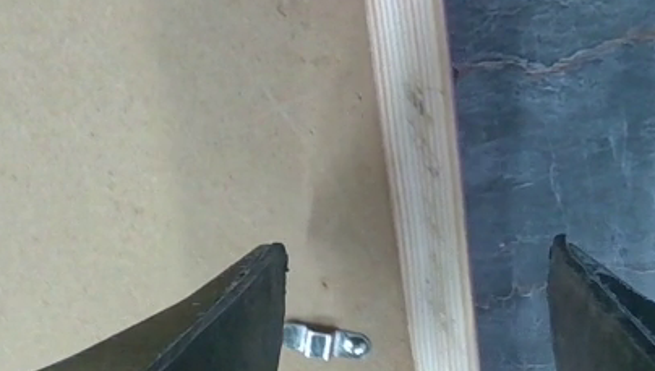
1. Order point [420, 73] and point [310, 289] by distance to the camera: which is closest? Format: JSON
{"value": "point [420, 73]"}
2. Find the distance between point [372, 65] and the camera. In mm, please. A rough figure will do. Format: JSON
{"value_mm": 153}
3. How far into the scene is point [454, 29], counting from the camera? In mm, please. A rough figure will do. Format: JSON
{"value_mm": 156}
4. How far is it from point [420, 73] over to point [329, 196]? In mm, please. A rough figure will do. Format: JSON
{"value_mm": 38}
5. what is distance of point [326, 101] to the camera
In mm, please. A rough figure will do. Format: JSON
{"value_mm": 157}
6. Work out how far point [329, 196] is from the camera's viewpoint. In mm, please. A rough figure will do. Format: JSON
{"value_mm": 167}
